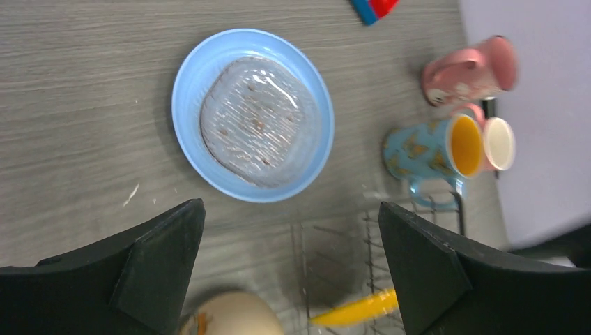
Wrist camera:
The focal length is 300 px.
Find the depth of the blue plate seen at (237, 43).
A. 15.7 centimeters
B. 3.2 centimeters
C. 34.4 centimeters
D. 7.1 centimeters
C
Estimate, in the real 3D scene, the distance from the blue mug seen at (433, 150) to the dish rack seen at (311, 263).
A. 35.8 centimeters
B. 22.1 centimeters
B
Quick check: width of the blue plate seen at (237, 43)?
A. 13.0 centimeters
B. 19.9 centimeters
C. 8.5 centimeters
B
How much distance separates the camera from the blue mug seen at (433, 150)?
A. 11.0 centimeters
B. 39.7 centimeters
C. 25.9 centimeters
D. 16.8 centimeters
B
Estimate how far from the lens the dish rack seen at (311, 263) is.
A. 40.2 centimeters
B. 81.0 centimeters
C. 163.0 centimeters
A
